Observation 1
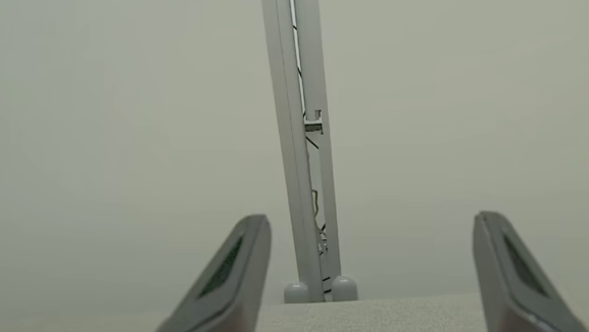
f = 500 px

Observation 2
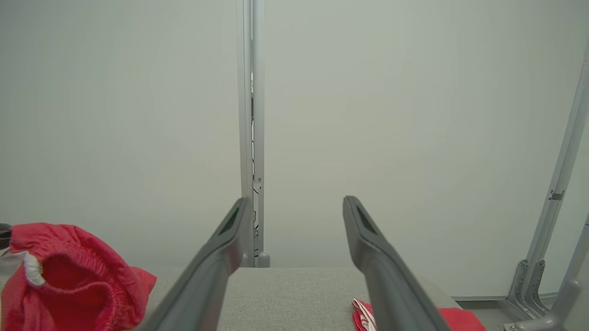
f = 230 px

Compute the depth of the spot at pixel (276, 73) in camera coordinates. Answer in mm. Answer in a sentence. I'd estimate 653 millimeters.
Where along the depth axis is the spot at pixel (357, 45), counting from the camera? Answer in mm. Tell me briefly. 636 millimeters, roughly.
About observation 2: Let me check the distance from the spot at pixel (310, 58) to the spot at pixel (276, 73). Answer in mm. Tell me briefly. Straight line: 104 millimeters.
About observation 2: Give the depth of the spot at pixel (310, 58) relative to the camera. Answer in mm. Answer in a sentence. That's 645 millimeters.
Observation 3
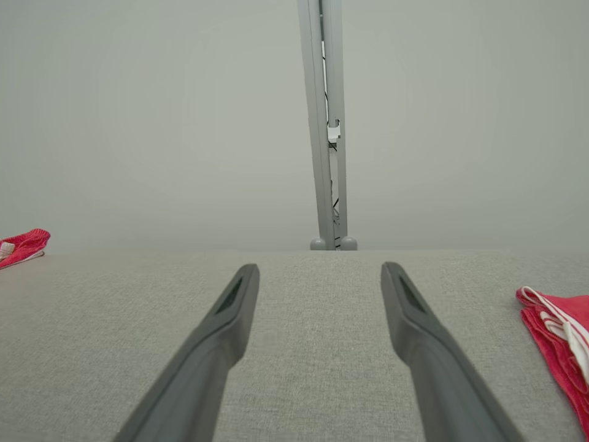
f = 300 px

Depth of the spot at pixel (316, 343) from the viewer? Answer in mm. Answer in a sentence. It's about 250 millimeters away.
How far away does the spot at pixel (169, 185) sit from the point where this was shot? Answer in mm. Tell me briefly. Close to 737 millimeters.
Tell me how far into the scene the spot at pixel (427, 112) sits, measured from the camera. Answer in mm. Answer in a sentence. The depth is 576 millimeters.
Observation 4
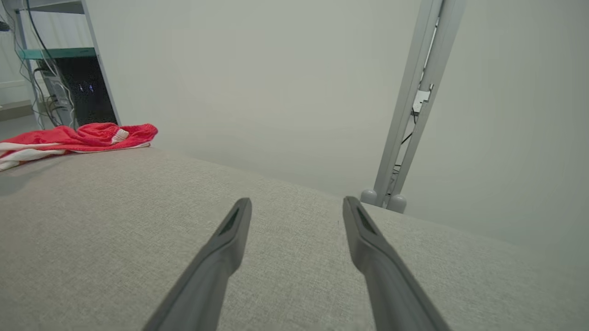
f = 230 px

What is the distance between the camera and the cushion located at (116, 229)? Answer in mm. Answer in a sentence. Its depth is about 226 millimeters.
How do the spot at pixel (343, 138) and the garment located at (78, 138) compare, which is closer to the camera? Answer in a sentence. It looks like the garment located at (78, 138) is nearer.
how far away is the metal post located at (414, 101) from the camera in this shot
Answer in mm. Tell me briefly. 474 millimeters, roughly.
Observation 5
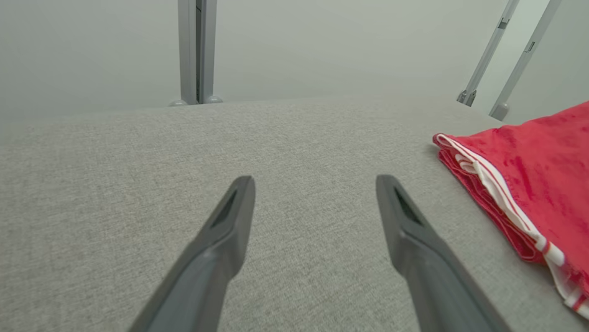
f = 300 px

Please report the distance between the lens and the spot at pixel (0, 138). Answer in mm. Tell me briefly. Close to 242 millimeters.
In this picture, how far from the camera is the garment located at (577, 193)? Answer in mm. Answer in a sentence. The camera is 226 millimeters from the garment located at (577, 193).
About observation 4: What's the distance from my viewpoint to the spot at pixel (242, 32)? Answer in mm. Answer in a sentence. It's 541 millimeters away.
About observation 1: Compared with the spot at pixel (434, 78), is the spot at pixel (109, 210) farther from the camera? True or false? True
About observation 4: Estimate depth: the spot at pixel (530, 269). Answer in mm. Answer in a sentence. It's about 231 millimeters away.
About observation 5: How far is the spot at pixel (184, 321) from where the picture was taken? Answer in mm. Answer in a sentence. Its depth is about 63 millimeters.
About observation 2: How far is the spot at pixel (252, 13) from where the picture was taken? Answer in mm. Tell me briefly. Approximately 615 millimeters.
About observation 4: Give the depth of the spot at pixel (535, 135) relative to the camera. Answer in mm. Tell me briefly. About 407 millimeters from the camera.
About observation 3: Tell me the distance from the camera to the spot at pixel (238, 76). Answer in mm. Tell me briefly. 614 millimeters.
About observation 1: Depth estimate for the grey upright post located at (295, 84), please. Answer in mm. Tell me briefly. Depth: 705 millimeters.
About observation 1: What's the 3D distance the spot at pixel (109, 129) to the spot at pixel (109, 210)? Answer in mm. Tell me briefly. About 122 millimeters, straight-line.
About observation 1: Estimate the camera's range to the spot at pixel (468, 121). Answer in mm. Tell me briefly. Close to 680 millimeters.
